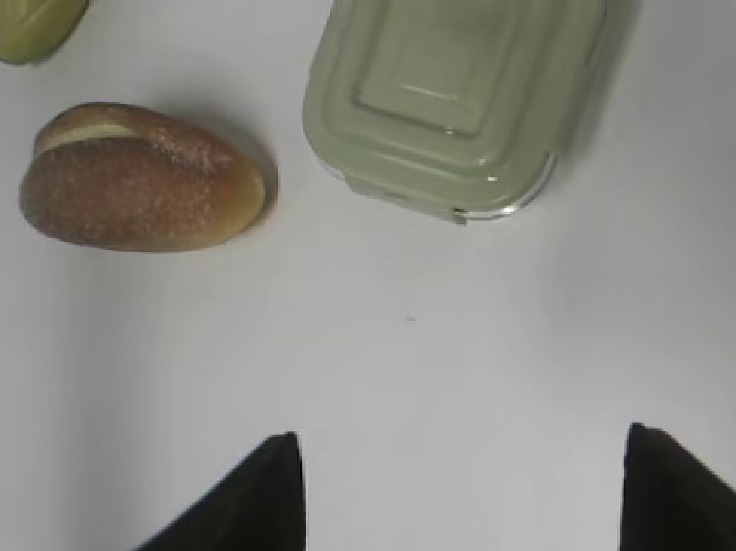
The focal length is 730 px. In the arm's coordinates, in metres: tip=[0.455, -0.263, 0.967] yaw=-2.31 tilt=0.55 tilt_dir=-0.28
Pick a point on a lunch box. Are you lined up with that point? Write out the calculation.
Lunch box: pixel (451, 97)
Going straight down, the gripper lands at: (569, 417)
Offset right in the picture ≈ -0.034 m
Offset up in the picture ≈ 0.116 m
Picture right, in the arm's axes = (cos(yaw), sin(yaw)) = (cos(-2.31), sin(-2.31)) = (-0.674, -0.739)
Picture up, in the arm's axes = (-sin(yaw), cos(yaw)) = (0.739, -0.674)
Move = offset right × picture right + offset up × picture up = -0.034 × (-0.674, -0.739) + 0.116 × (0.739, -0.674) = (0.109, -0.053) m
New position = tip + move = (0.455, -0.263) + (0.109, -0.053) = (0.564, -0.316) m
Distance to move = √(0.109² + (-0.053)²) = 0.121 m
Lined up (within 0.02 m)? 0.121 ≥ 0.02, so no
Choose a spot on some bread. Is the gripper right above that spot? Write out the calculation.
Bread: pixel (139, 178)
Going straight down, the gripper lands at: (569, 417)
Offset right in the picture ≈ -0.169 m
Offset up in the picture ≈ 0.099 m
Picture right, in the arm's axes = (cos(yaw), sin(yaw)) = (cos(-2.31), sin(-2.31)) = (-0.674, -0.739)
Picture up, in the arm's axes = (-sin(yaw), cos(yaw)) = (0.739, -0.674)
Move = offset right × picture right + offset up × picture up = -0.169 × (-0.674, -0.739) + 0.099 × (0.739, -0.674) = (0.187, 0.058) m
New position = tip + move = (0.455, -0.263) + (0.187, 0.058) = (0.642, -0.205) m
Distance to move = √(0.187² + 0.058²) = 0.196 m
Lined up (within 0.02 m)? 0.196 ≥ 0.02, so no
